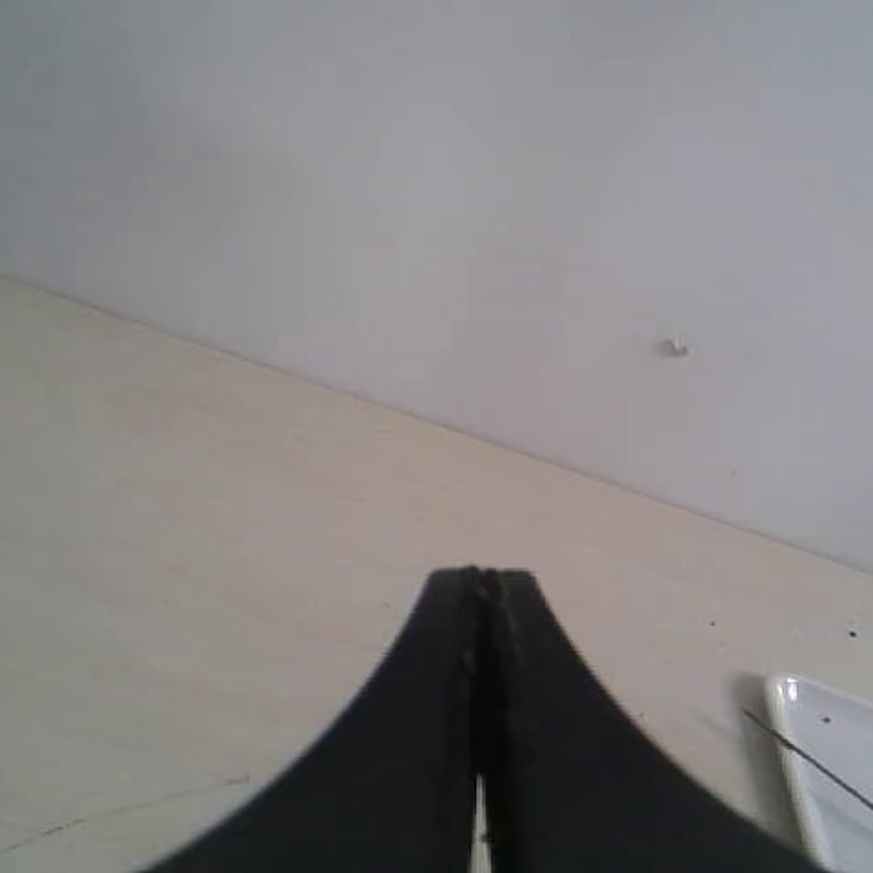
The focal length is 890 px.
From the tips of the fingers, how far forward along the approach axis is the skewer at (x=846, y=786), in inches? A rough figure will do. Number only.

11

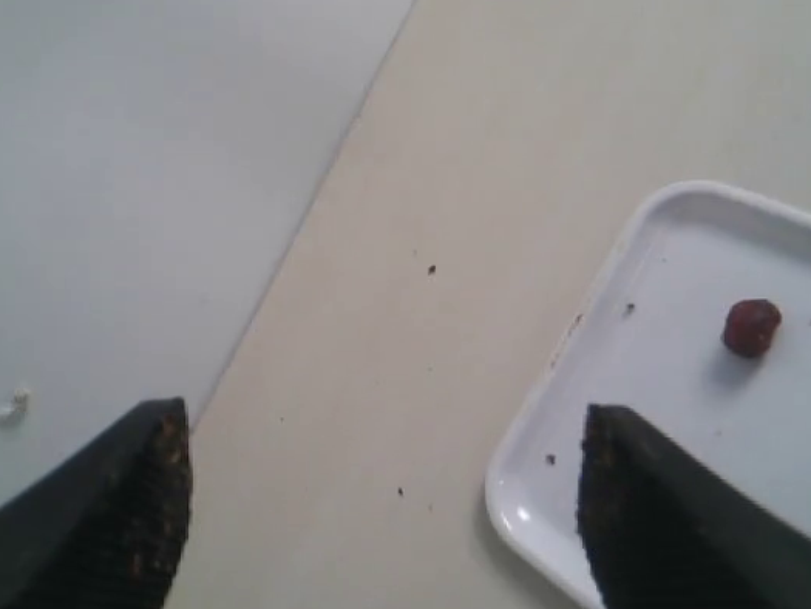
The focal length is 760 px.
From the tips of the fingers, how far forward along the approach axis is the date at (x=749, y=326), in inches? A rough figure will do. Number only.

7

